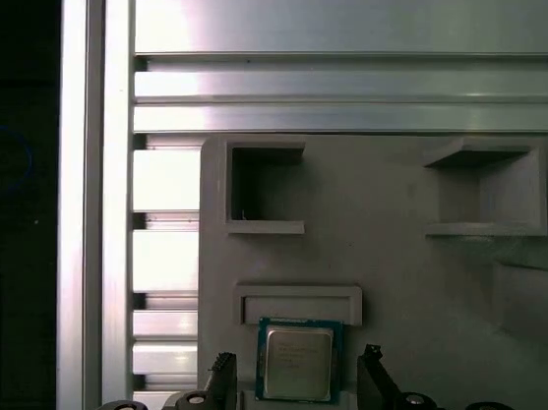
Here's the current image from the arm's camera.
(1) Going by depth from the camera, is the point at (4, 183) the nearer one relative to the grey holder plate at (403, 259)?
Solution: no
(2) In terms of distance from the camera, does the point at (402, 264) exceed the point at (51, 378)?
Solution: no
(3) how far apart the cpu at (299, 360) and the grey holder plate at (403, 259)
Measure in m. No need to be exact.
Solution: approx. 0.07 m
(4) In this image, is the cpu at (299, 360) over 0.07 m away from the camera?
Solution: yes
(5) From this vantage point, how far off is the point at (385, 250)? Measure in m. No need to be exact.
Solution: approx. 0.19 m
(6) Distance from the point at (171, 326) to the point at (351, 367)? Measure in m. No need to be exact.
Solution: approx. 0.09 m
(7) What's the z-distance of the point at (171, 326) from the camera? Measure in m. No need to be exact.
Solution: approx. 0.19 m
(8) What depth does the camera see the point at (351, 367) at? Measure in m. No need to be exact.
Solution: approx. 0.18 m
